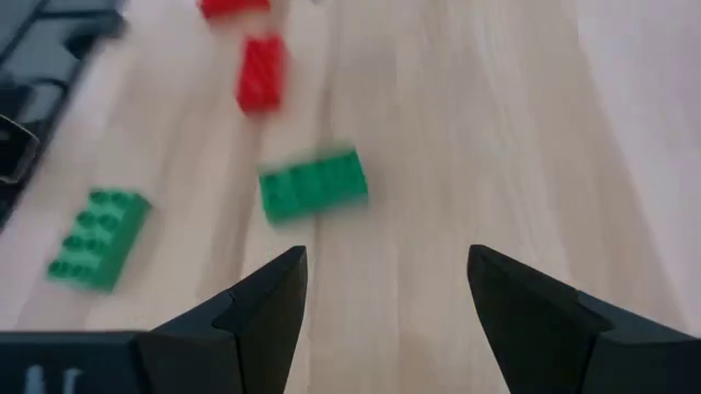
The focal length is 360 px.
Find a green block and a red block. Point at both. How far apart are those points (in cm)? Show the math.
Green block: at (85, 267), depth ≈ 20.6 cm
Red block: at (261, 80), depth ≈ 25.9 cm
Offset across the image ≈ 15.6 cm
Depth offset = 25.9 − 20.6 = 5.3 cm
Total distance = √(offset across the image² + depth offset²) = √(15.6² + 5.3²) = 16.5 cm
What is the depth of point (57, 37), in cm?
35.2
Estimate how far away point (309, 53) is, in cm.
29.4
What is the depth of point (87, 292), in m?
0.221
